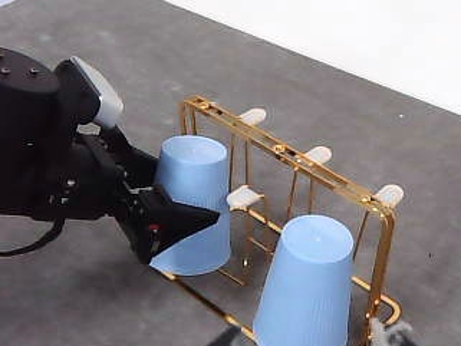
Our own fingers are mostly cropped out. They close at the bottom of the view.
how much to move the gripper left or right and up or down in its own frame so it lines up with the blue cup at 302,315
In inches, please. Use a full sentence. It's 0.5 inches to the left and 6.9 inches down in the gripper's frame.
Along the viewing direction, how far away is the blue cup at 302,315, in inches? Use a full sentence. From the viewpoint of this photo, the blue cup at 302,315 is 19.3 inches away.
